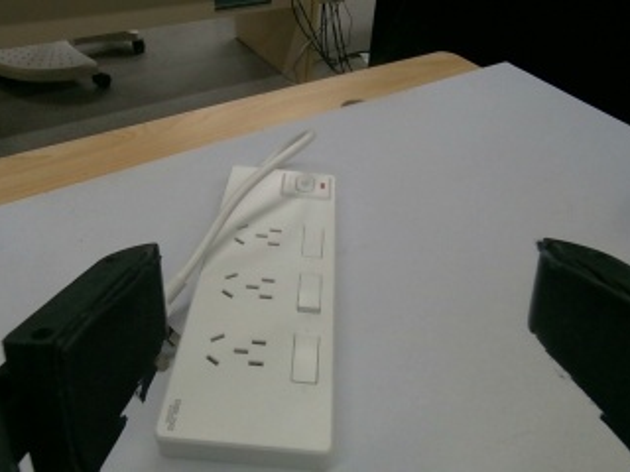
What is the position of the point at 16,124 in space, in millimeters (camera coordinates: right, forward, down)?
(-1058, 1476, -395)

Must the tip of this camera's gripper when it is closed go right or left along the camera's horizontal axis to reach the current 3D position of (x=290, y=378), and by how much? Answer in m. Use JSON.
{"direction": "left", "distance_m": 0.020}

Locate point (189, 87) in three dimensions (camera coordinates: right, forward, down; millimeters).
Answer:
(-520, 1761, -619)

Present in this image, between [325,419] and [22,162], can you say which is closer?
[325,419]

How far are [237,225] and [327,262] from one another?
7.0 centimetres

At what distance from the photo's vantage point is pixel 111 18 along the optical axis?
128.2cm

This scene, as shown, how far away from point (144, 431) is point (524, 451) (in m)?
0.206

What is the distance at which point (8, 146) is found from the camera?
1.388 metres

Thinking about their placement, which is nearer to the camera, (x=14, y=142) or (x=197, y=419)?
(x=197, y=419)

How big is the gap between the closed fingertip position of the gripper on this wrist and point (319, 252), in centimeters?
17.6

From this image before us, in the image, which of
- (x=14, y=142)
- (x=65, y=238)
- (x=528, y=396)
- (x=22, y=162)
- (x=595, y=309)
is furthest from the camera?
(x=14, y=142)

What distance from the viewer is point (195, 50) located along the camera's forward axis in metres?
2.022

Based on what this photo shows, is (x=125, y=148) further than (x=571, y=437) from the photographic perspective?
Yes

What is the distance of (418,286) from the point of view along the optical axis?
0.310m

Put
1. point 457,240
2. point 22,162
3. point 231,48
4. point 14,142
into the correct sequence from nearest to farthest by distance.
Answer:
point 457,240, point 22,162, point 14,142, point 231,48

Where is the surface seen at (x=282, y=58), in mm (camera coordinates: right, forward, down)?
(-146, 1908, -799)

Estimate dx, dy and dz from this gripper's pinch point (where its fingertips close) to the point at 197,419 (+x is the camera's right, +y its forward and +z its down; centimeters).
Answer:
(-6.4, 9.2, 8.2)

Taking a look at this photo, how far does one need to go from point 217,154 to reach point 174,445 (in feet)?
0.859

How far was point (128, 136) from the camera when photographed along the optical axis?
17.24 inches

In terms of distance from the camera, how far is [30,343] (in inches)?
2.25

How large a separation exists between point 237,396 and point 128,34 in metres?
2.106

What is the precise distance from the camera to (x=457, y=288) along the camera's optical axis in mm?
312

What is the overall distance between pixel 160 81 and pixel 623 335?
1955mm

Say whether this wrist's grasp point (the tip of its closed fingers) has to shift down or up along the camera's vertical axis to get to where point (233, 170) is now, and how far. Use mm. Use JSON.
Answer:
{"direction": "up", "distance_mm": 61}

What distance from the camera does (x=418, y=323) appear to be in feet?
0.942

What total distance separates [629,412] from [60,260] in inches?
12.60

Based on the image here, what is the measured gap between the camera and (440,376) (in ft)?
0.859
